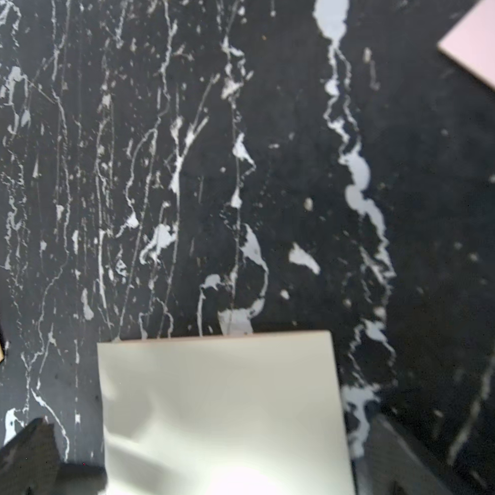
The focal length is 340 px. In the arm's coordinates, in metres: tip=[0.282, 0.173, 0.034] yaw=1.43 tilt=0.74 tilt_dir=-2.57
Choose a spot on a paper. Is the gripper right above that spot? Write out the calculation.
Paper: pixel (225, 424)
Where the gripper would land: (252, 403)
Gap right in the picture ≈ -0.011 m
Gap up in the picture ≈ -0.009 m
Picture right, in the arm's axes = (cos(yaw), sin(yaw)) = (cos(1.43), sin(1.43)) = (0.140, 0.990)
Picture up, in the arm's axes = (-sin(yaw), cos(yaw)) = (-0.990, 0.140)
Move = gap right × picture right + gap up × picture up = -0.011 × (0.140, 0.990) + (-0.009) × (-0.990, 0.140) = (0.007, -0.012) m
New position = tip + move = (0.282, 0.173) + (0.007, -0.012) = (0.289, 0.161) m
Length of the move = √(0.007² + (-0.012)²) = 0.014 m
Lined up (within 0.02 m)? 0.014 < 0.02, so yes
